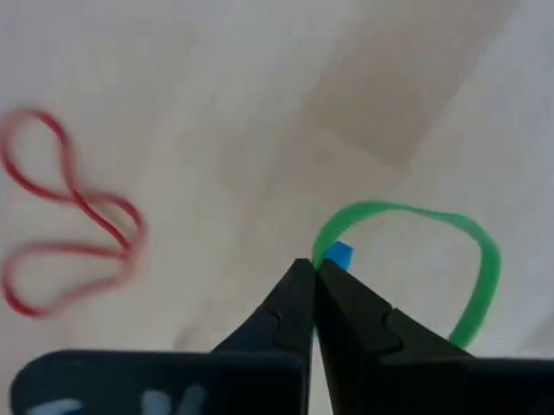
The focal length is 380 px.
As seen in the photo, which lies farther from the camera: point column 292, row 204 or point column 540, row 371? point column 292, row 204
As seen in the photo, which lies farther from the camera: point column 537, row 355 or point column 350, row 160? point column 537, row 355
Where along the depth axis is point column 195, row 99, counting from the camera, in centimetres? Leave out the unit. 14
What is the distance between the camera and point column 493, row 160, in centimetres? Leave out the unit. 14
How far is point column 260, row 72 from me, looking through this camera, in centimetres? Leave out the unit. 14
Not the pixel distance, the real one: how far is point column 537, row 355 from point column 292, row 204, in centimetres? Leave out the unit. 13
